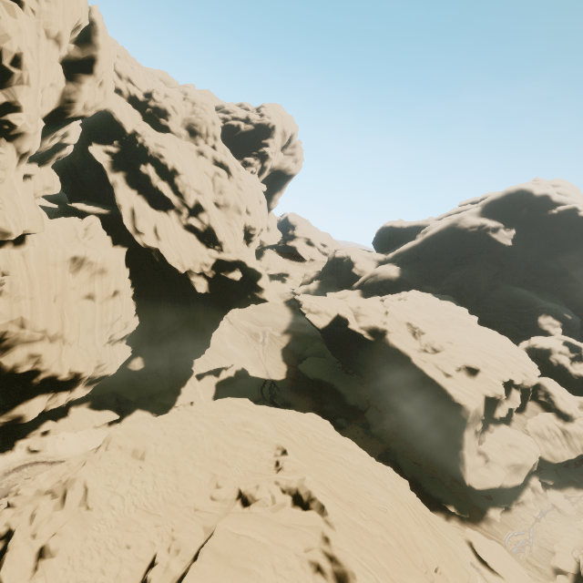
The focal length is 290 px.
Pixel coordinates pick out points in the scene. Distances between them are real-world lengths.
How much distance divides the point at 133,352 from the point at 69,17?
3165 centimetres

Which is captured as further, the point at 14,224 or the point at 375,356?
the point at 375,356

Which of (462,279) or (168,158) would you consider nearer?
(168,158)

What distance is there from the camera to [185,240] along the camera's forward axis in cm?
3953

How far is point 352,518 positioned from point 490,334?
4567cm

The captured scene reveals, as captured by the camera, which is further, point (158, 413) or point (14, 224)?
point (158, 413)

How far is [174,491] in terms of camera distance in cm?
1798

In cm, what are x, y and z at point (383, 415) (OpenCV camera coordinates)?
(1391, 1870, 4384)

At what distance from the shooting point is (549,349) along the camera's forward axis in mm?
46938

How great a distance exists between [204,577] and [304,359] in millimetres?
51604

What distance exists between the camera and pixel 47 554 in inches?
558

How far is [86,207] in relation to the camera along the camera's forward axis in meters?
35.8

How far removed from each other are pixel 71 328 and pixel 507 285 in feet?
250

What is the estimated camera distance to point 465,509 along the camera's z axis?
102ft

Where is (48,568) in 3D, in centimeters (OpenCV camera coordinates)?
(-1122, 1282, 1348)

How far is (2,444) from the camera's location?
948 inches

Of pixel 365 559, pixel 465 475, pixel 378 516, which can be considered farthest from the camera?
pixel 465 475

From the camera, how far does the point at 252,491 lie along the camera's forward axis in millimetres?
16484

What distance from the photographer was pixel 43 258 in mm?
22500

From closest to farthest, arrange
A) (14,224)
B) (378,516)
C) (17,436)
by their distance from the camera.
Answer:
(378,516) < (14,224) < (17,436)

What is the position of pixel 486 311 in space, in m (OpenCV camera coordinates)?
(40.16, 4.02, 59.91)

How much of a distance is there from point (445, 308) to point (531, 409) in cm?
1979

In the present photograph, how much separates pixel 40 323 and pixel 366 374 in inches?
1646
